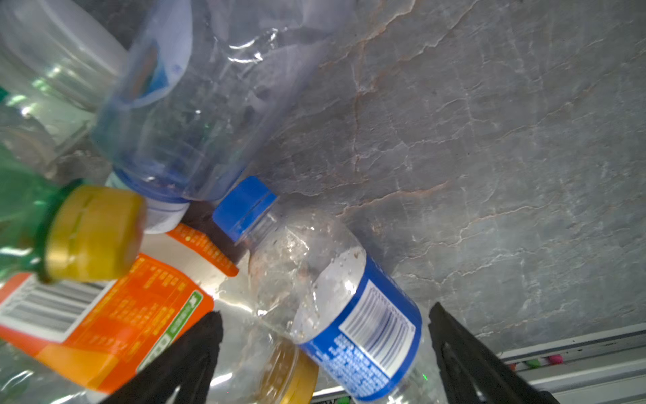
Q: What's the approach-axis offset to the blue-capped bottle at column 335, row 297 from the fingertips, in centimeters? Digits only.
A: 1.1
